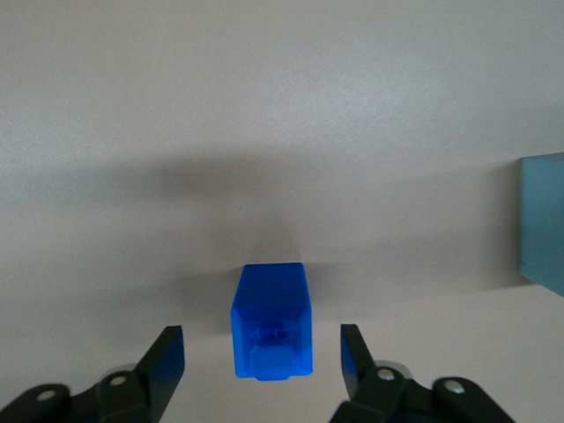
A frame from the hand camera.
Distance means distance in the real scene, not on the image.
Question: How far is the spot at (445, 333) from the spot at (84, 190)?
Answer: Roughly 29.6 cm in a straight line.

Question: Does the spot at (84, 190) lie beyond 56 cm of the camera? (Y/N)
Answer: N

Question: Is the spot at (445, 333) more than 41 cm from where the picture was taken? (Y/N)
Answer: N

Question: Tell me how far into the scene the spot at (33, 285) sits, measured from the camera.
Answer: Around 25.5 cm.

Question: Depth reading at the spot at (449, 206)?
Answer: That's 25.0 cm.

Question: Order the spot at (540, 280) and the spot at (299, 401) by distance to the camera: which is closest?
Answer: The spot at (540, 280) is closest.

